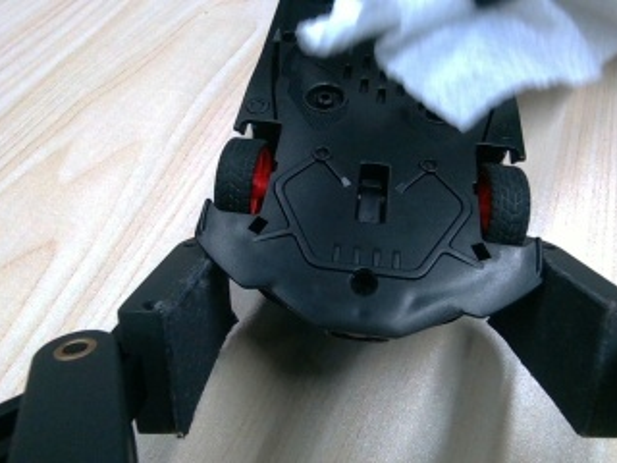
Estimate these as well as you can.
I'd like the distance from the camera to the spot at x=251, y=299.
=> 11.5 centimetres
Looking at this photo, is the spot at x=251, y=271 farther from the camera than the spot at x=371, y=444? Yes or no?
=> no
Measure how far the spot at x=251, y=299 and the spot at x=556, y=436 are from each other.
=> 8.1 centimetres
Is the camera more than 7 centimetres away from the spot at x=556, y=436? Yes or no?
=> yes
